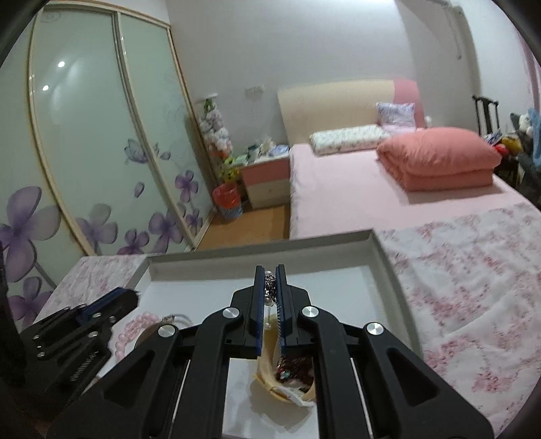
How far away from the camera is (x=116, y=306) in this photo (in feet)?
0.389

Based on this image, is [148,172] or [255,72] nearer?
[148,172]

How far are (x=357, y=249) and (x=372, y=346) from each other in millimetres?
184

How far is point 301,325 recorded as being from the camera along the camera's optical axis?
0.073 meters

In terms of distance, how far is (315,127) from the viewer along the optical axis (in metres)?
1.784

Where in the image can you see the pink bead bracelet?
(135,325)

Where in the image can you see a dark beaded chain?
(270, 287)

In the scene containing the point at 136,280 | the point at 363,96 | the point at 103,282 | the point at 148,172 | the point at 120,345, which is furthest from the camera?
the point at 363,96

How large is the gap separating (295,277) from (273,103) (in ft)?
6.349

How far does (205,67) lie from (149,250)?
177.6 cm

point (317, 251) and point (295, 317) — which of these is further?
point (317, 251)

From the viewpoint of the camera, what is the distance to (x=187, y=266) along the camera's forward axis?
0.271 metres

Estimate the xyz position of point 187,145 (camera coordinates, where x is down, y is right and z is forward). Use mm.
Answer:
(-698, -778, 1760)

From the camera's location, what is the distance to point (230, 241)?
1.656 meters

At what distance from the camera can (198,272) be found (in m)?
0.267

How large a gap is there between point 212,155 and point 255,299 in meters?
2.078

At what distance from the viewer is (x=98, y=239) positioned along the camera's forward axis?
0.805 meters

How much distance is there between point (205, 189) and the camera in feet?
6.642

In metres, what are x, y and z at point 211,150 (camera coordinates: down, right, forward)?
(-0.683, -0.578, 1.920)
